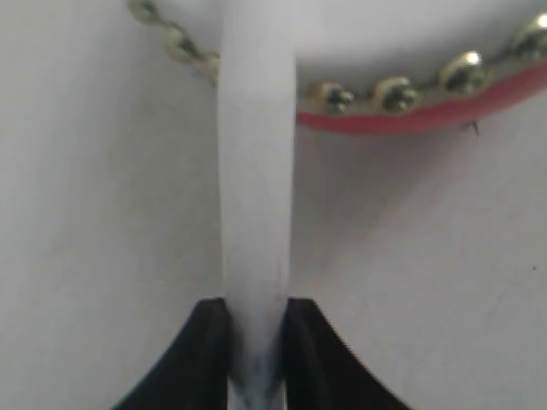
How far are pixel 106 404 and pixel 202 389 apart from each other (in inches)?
8.82

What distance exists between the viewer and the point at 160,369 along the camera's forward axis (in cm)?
8.5

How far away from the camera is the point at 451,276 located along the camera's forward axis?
0.200m

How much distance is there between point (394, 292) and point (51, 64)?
0.602 ft

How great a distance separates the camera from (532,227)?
0.615 feet

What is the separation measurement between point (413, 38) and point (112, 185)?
0.611 feet

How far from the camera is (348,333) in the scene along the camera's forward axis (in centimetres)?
22.0

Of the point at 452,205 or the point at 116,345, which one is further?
the point at 116,345

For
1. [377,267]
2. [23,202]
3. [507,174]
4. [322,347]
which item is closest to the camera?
[322,347]

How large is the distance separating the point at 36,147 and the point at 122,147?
0.050 meters

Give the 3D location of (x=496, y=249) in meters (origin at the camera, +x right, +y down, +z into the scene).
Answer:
(0.080, 0.016, 0.193)

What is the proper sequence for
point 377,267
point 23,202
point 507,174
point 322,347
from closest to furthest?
point 322,347, point 507,174, point 377,267, point 23,202

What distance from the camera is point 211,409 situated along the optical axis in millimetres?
84

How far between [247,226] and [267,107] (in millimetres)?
24

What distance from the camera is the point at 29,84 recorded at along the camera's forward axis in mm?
248

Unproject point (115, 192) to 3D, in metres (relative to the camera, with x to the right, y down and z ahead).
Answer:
(-0.074, -0.006, 0.244)

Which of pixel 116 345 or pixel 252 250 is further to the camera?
pixel 116 345

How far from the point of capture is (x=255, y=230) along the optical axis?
10.3 cm

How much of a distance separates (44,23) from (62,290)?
5.15 inches

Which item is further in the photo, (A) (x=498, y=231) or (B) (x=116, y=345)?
(B) (x=116, y=345)

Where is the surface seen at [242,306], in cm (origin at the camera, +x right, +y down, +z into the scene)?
(-0.6, 2.1, 10.8)

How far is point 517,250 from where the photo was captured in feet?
0.626

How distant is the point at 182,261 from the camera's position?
9.44 inches
